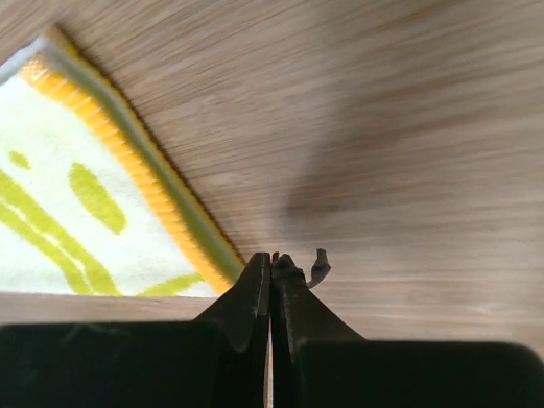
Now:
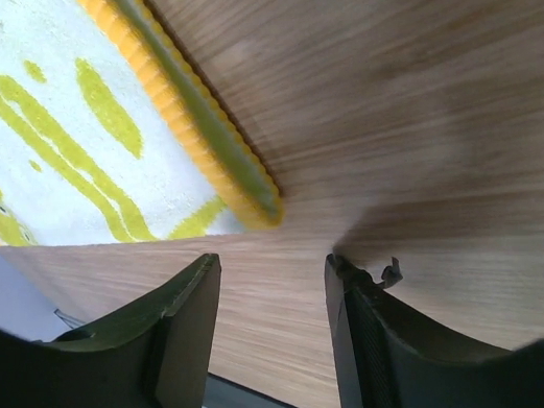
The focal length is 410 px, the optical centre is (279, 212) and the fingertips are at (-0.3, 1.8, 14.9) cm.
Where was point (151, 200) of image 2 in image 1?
[123, 266]
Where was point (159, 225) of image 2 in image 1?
[128, 285]
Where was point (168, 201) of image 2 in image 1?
[142, 268]
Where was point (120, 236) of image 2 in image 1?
[79, 290]
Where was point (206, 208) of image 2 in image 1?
[182, 278]
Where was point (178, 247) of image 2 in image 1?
[138, 300]
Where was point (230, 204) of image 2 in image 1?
[206, 278]
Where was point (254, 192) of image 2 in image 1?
[228, 270]
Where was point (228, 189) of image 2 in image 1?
[206, 270]
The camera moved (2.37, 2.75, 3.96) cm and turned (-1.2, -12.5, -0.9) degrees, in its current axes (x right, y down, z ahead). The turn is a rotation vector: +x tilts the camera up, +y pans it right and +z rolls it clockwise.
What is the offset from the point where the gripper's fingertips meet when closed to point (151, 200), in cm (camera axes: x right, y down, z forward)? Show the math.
Same point in image 1: (123, 266)
Lens distortion: small
Without the rotation = (123, 266) rotated by (1.2, 12.5, 0.9) degrees = (219, 253)
Shift in x = 219 - 151 = 68 px
Pixels from centre = 219 - 279 = -60 px
Depth = (focal length * move right - pixels from centre * move ahead) / shift = (410 * 2.37 - (-60) * 3.96) / 68 = (971.7 - (-237.6)) / 68 = 1209.3 / 68 = 17.8 cm
Right of the camera = (x - centre x) * depth / focal length = (151 - 279) * 17.8 / 410 = -5.6 cm
Down from the camera = (y - centre y) * depth / focal length = (200 - 212) * 17.8 / 410 = -0.5 cm
From the fingertips = (right, down, depth) - fingertips = (-5.6, -0.5, 17.8) - (-0.3, 1.8, 14.9) = (-5.3, -2.3, 2.9) cm
If I closed now, would that point be between the fingertips? no
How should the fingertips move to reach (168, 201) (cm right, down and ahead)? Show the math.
Same point in image 1: (142, 268)
Lens distortion: small
Without the rotation = (142, 268) rotated by (1.2, 12.5, 0.9) degrees = (236, 255)
Shift in x = 236 - 168 = 68 px
Pixels from centre = 236 - 279 = -43 px
Depth = (focal length * move right - pixels from centre * move ahead) / shift = (410 * 2.37 - (-43) * 3.96) / 68 = (971.7 - (-170.28)) / 68 = 1141.98 / 68 = 16.8 cm
Right of the camera = (x - centre x) * depth / focal length = (168 - 279) * 16.8 / 410 = -4.5 cm
Down from the camera = (y - centre y) * depth / focal length = (201 - 212) * 16.8 / 410 = -0.5 cm
From the fingertips = (right, down, depth) - fingertips = (-4.5, -0.5, 16.8) - (-0.3, 1.8, 14.9) = (-4.2, -2.3, 1.9) cm
If I closed now, would that point be between the fingertips? no
